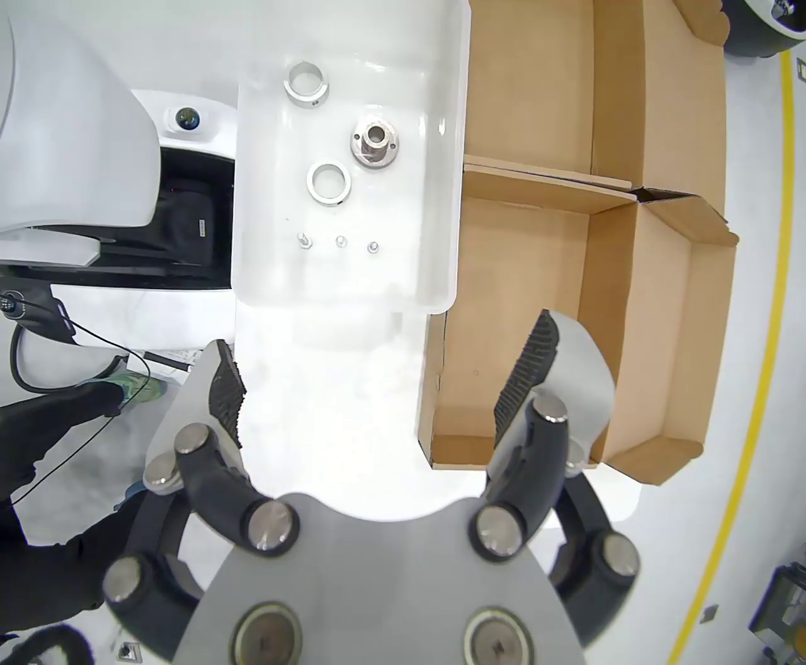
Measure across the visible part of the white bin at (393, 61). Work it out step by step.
Real span ≈ 19.2 cm
Edge pixels: (237, 147), (462, 157)
Apparent span = √((462 - 237)² + (157 - 147)²) = 225 px
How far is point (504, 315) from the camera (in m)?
0.382
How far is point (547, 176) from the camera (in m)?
0.308
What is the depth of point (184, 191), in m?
0.726
